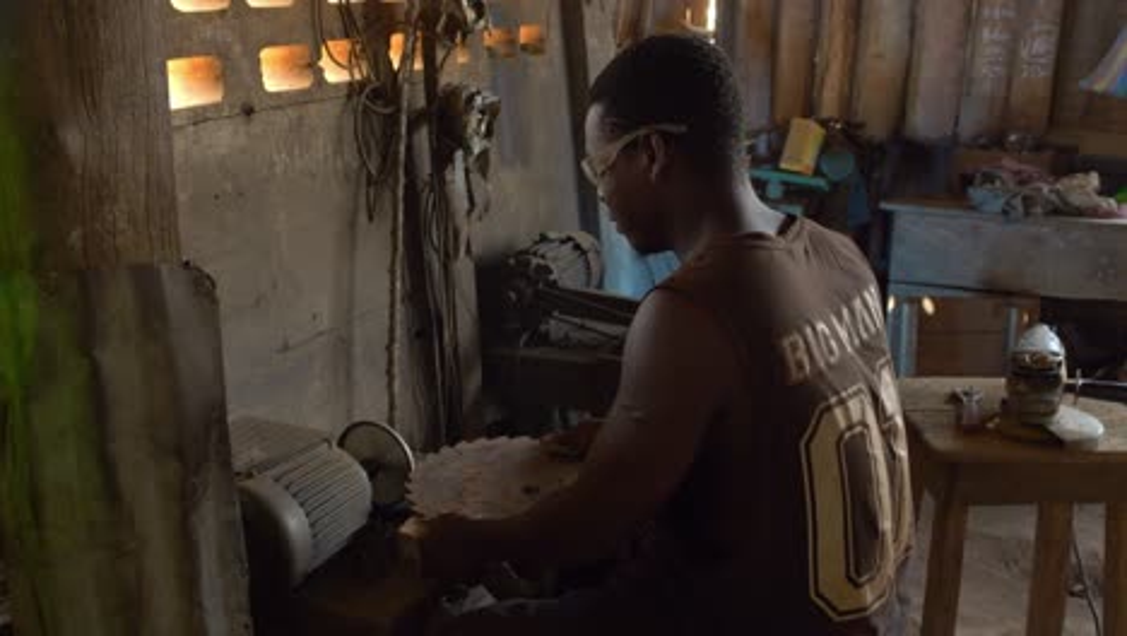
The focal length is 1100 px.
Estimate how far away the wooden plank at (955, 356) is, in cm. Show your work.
Edge pixels: (916, 353), (1006, 353)
Real size ≈ 38.5 cm
Size in the image = 1006 − 916 = 90 px
Depth = focal length × real size ÷ size in the image = 1100 × 38.5 ÷ 90 = 470.6 cm
